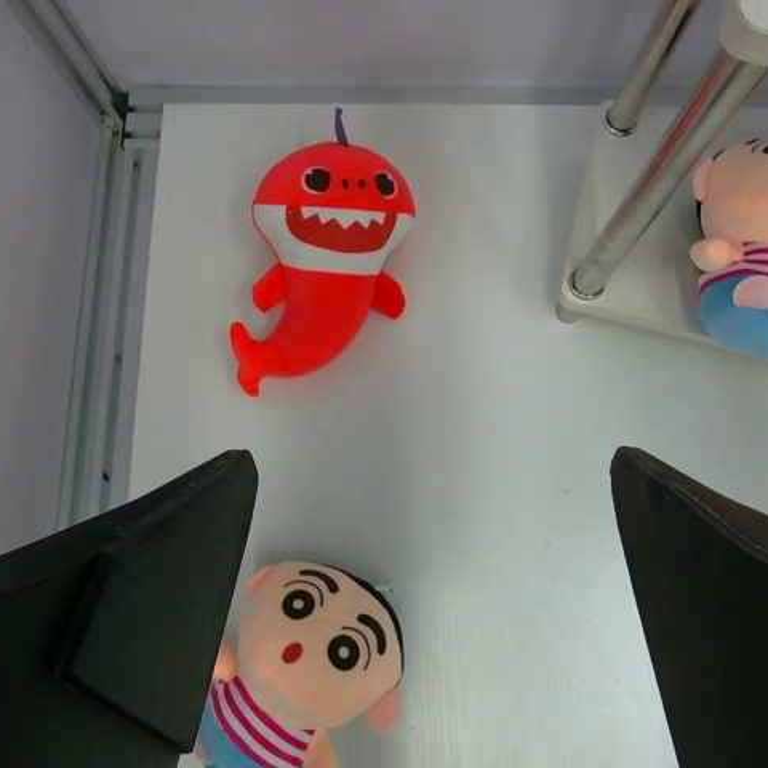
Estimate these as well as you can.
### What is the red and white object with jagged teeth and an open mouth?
It is a plush toy shark.

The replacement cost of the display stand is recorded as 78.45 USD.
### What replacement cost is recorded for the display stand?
78.45 USD

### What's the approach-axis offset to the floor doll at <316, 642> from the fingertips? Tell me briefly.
Looks like 53 mm.

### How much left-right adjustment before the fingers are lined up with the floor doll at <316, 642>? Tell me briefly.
75 mm to the left to line up with the floor doll at <316, 642>.

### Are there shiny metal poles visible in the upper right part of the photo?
Yes, shiny metal poles are visible there.

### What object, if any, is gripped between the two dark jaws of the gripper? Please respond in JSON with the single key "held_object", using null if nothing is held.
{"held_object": null}

